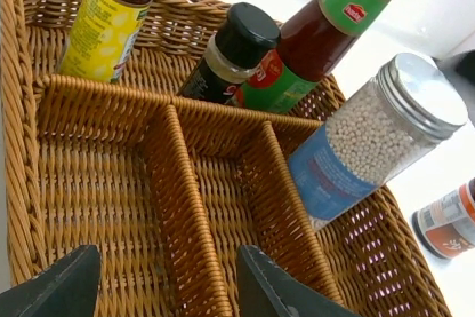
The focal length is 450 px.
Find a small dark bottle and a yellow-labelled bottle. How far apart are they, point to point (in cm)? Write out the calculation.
Small dark bottle: at (248, 36), depth ≈ 28.9 cm
Yellow-labelled bottle: at (113, 9), depth ≈ 25.6 cm
Offset across the image ≈ 8.3 cm
Depth offset = 28.9 - 25.6 = 3.3 cm
Straight-line distance = sqrt(offset across the image^2 + depth offset^2) = sqrt(8.3^2 + 3.3^2) = 8.9 cm
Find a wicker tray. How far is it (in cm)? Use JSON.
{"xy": [144, 173], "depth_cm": 32.8}
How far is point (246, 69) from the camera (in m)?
0.31
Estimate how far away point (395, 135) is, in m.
0.26
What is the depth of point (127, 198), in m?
0.31
